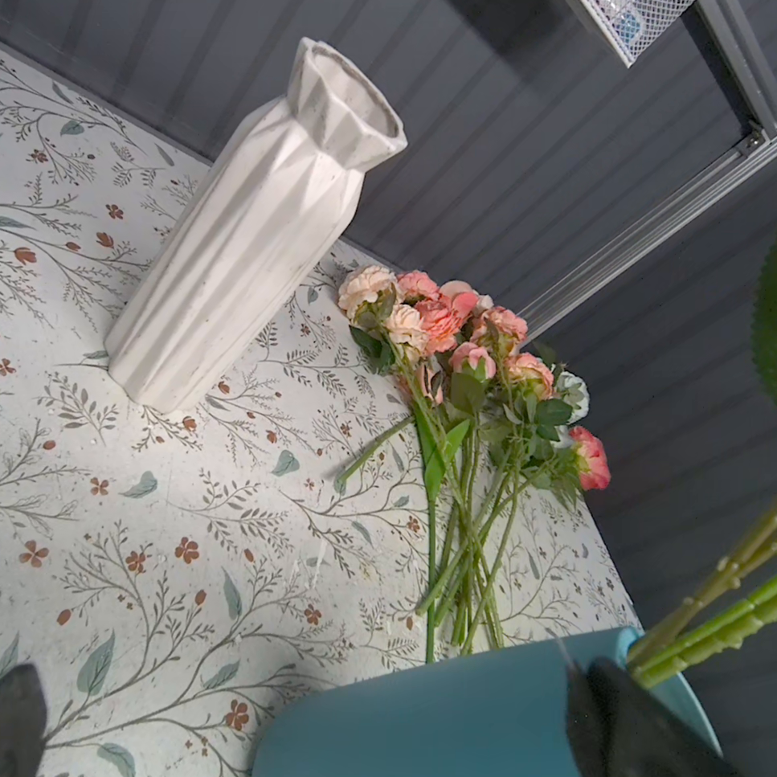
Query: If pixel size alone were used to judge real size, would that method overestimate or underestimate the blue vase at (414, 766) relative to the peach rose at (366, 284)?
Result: overestimate
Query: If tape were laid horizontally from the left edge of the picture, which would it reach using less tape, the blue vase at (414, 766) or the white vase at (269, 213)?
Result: the white vase
